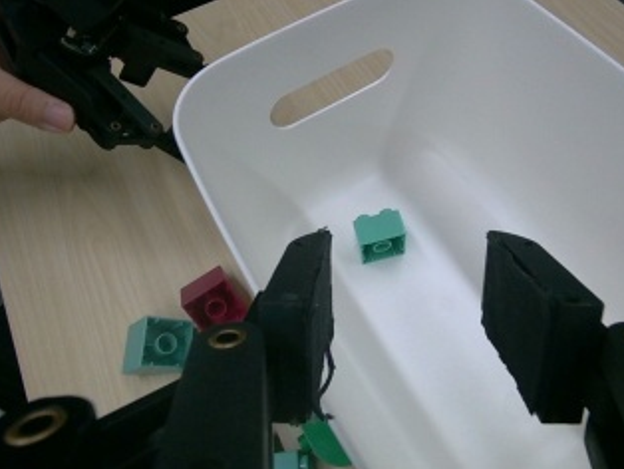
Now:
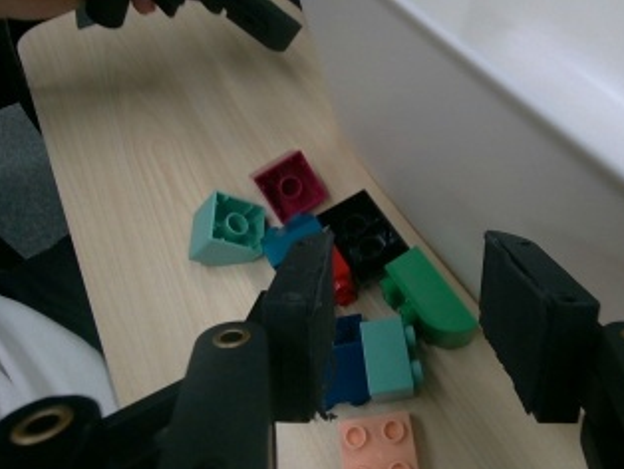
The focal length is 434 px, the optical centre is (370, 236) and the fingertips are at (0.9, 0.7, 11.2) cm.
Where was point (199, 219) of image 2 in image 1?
[133, 336]
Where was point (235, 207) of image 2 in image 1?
[165, 326]
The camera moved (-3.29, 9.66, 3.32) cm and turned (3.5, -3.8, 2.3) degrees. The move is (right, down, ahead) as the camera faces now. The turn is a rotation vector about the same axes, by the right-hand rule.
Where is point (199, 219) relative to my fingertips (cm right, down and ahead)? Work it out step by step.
In image 1: (133, 336)
Lens distortion: small
Without the rotation = (133, 336) rotated by (-3.5, 3.8, -2.3) degrees = (170, 369)
Disparity in y = 369 − 219 = 150 px
Pixels from centre = 369 − 236 = 133 px
Depth = (focal length × move down − pixels from centre × move ahead) ÷ disparity = (434 × 9.66 − 133 × 3.32) ÷ 150 = (4192.44 − 441.56) ÷ 150 = 3750.88 ÷ 150 = 25.0 cm
Right of the camera = (x − centre x) × depth ÷ focal length = (199 − 370) × 25.0 ÷ 434 = -9.9 cm
Down from the camera = (y − centre y) × depth ÷ focal length = (219 − 236) × 25.0 ÷ 434 = -1.0 cm
From the fingertips = (right, down, depth) − fingertips = (-9.9, -1.0, 25.0) − (0.9, 0.7, 11.2) = (-10.8, -1.7, 13.8) cm
Between the fingers? no
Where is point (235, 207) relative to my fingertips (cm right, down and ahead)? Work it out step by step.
In image 1: (165, 326)
Lens distortion: small
Without the rotation = (165, 326) rotated by (-3.5, 3.8, -2.3) degrees = (201, 359)
Disparity in y = 359 − 207 = 152 px
Pixels from centre = 359 − 236 = 123 px
Depth = (focal length × move down − pixels from centre × move ahead) ÷ disparity = (434 × 9.66 − 123 × 3.32) ÷ 152 = (4192.44 − 408.36) ÷ 152 = 3784.08 ÷ 152 = 24.9 cm
Right of the camera = (x − centre x) × depth ÷ focal length = (235 − 370) × 24.9 ÷ 434 = -7.7 cm
Down from the camera = (y − centre y) × depth ÷ focal length = (207 − 236) × 24.9 ÷ 434 = -1.7 cm
From the fingertips = (right, down, depth) − fingertips = (-7.7, -1.7, 24.9) − (0.9, 0.7, 11.2) = (-8.6, -2.4, 13.7) cm
Between the fingers? no
